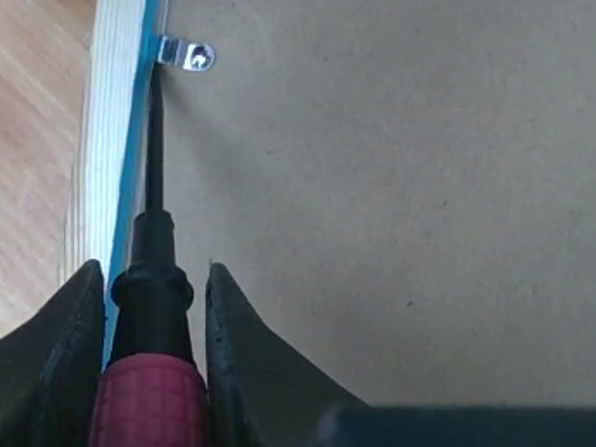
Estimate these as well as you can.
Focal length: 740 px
Query: Estimate the camera's range to the spot at pixel column 12, row 313. A rough figure will do.
Result: 22 cm
Query: distance camera the spot at pixel column 56, row 180
A rough figure will do.
Result: 22 cm
Query: How far does the metal clip at column 190, row 56 lie from the point of view of this shot? A rough figure will do.
Result: 21 cm
Query: Looking at this photo, what's the depth of the spot at pixel column 235, row 71? A rough figure will do.
Result: 21 cm
Query: Distance between the spot at pixel column 432, row 163 and the metal clip at column 190, row 56 please
A rough figure will do.
Result: 7 cm
